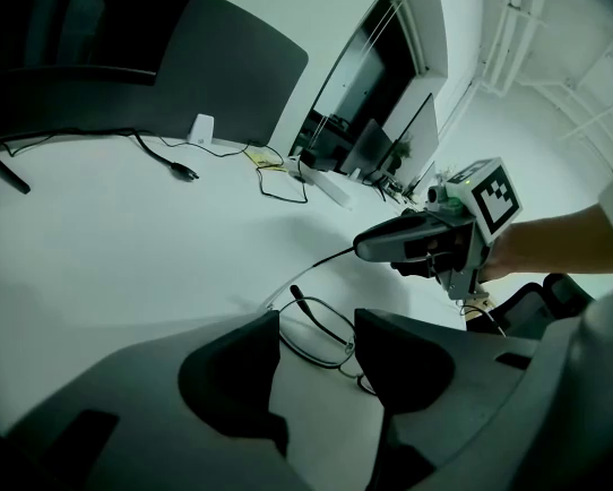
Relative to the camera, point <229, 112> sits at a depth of 10.3 in.
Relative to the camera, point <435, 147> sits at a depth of 32.4 in.
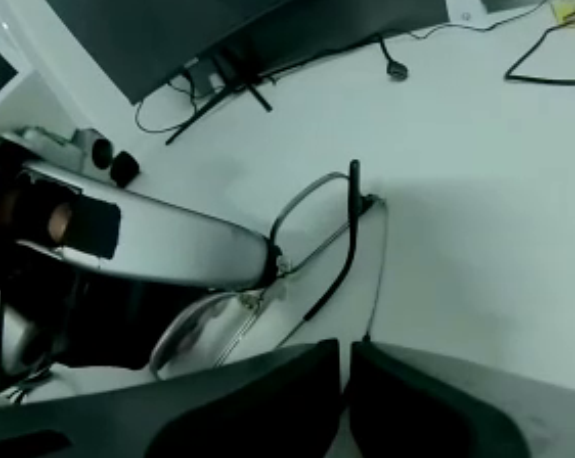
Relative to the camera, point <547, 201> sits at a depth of 4.2 in.
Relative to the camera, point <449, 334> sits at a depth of 4.1 in.
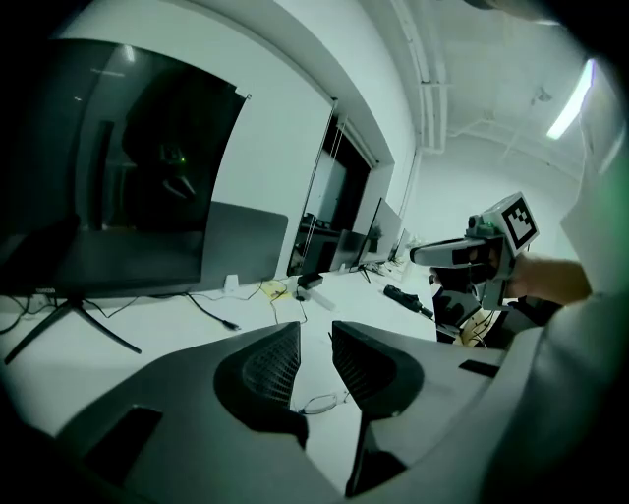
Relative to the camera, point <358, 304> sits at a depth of 22.5 in.
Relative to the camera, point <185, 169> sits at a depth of 6.5 in.
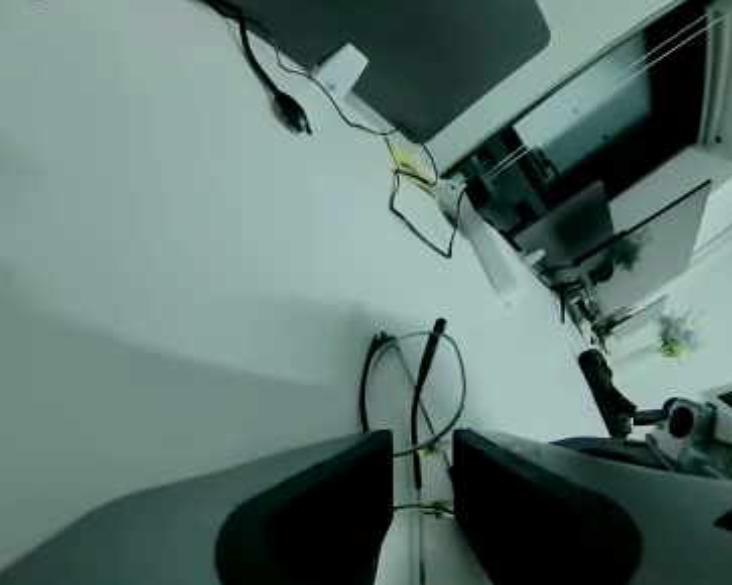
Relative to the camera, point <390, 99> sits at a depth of 13.7 in.
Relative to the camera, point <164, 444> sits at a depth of 3.2 in.
